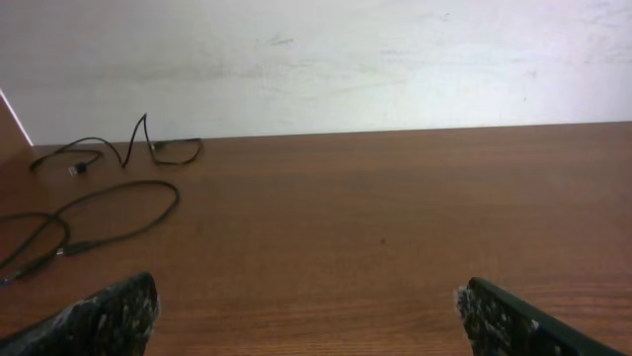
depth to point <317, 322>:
0.28 meters
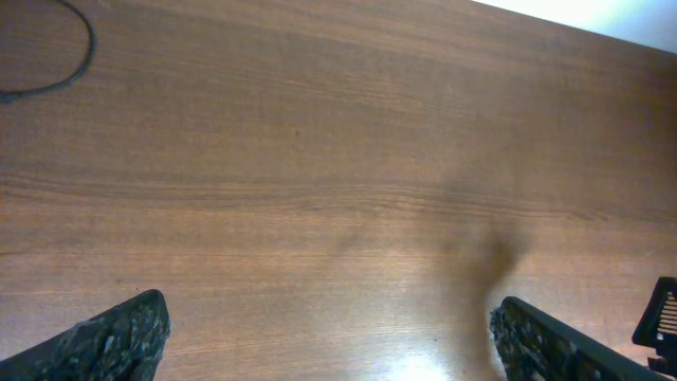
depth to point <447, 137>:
0.57 meters
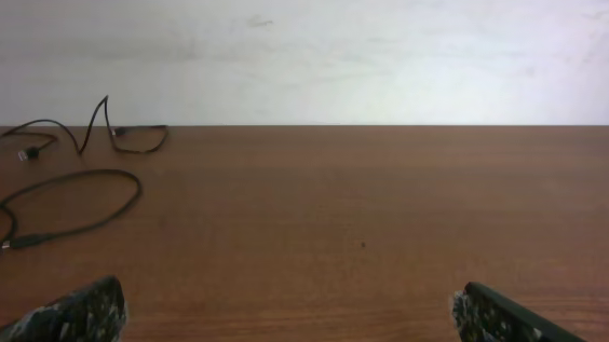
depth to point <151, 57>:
0.57 meters
